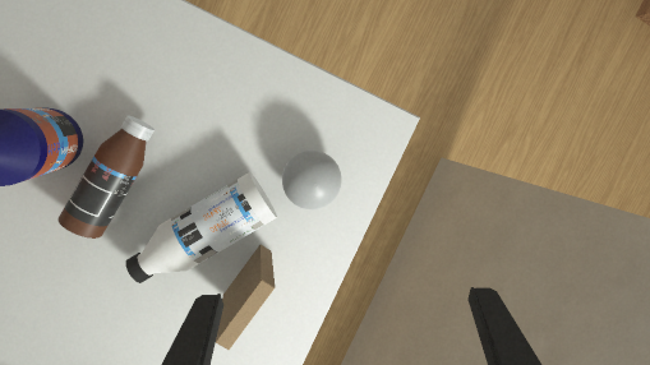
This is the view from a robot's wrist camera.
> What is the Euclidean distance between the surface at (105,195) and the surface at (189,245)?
9.9 centimetres
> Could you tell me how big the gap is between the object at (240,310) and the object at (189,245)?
2.6 centimetres
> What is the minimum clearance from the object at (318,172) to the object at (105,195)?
14.3 centimetres
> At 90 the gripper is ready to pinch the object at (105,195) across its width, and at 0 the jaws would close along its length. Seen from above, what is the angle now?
56°
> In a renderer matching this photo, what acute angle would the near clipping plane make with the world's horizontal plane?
14°
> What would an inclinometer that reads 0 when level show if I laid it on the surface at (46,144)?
90°
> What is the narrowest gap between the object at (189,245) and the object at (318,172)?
2.1 centimetres
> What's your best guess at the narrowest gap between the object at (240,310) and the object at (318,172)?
6.7 centimetres
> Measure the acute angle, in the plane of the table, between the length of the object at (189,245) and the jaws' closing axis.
27°
